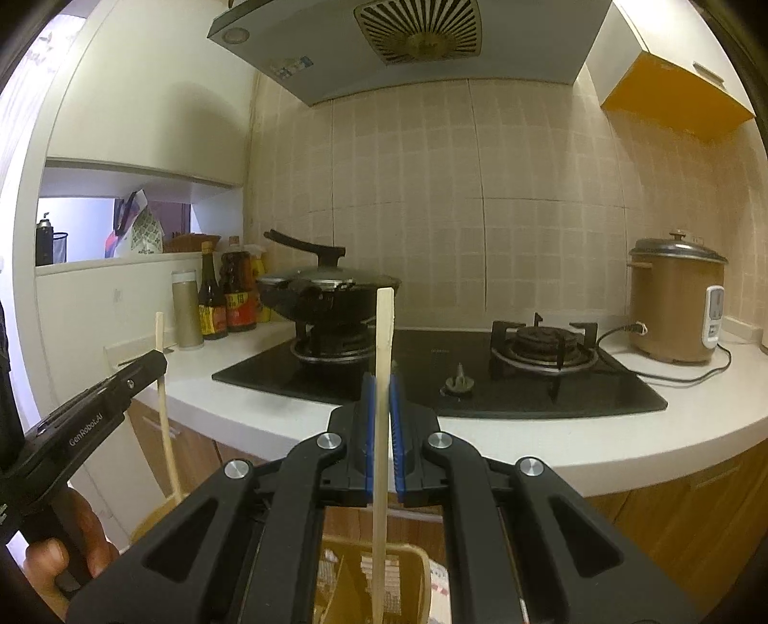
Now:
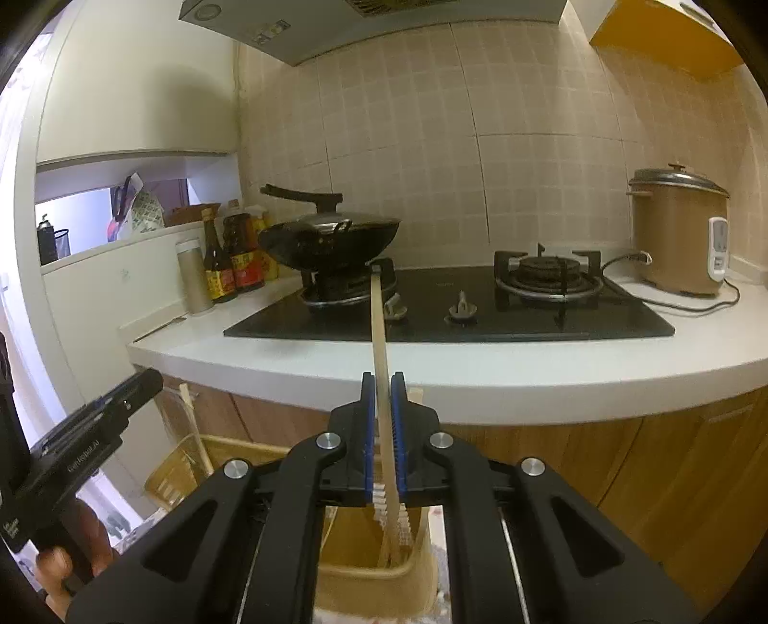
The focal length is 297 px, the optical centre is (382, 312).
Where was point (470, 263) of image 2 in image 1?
[466, 328]
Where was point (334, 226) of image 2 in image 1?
[335, 284]
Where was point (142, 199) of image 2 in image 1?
[144, 218]
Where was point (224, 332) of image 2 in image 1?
[213, 376]
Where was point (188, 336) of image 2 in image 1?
[175, 373]
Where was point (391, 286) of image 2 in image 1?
hidden
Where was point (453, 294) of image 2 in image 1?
[450, 364]
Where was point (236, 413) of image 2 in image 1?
[218, 459]
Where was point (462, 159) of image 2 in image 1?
[466, 221]
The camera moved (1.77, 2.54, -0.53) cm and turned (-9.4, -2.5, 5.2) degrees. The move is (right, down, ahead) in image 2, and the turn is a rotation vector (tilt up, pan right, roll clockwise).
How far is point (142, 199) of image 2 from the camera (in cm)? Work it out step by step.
Match in image 1: (144, 218)
Lens distortion: too large to triangulate
Estimated depth ~ 65.7 cm
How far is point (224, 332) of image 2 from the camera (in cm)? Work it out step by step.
Match in image 1: (213, 376)
Lens distortion: too large to triangulate
Estimated depth ~ 48.6 cm
